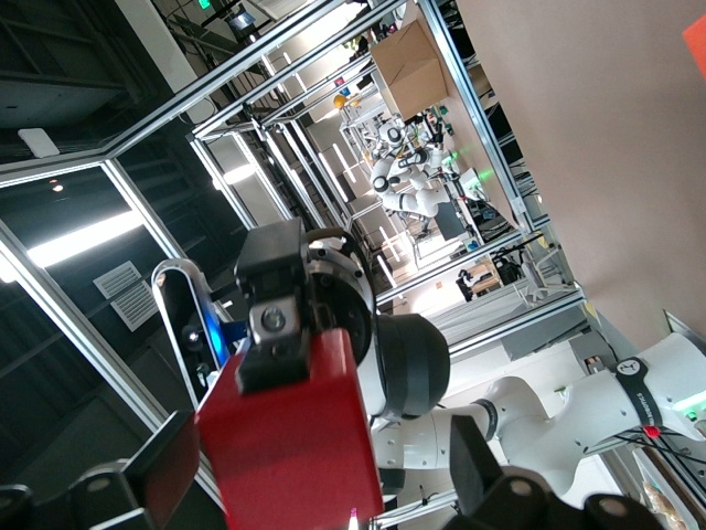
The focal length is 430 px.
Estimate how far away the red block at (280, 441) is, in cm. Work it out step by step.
Actual size ≈ 5.0 cm
Opposite edges: (208, 458), (366, 422)
Size in pixels = √((366 - 208)² + (458 - 422)²) = 162 px
Depth = focal length × actual size / size in pixels = 430 × 5.0 / 162 = 13.3 cm
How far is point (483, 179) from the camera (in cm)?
251.3
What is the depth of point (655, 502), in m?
1.52
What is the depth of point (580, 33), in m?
0.62
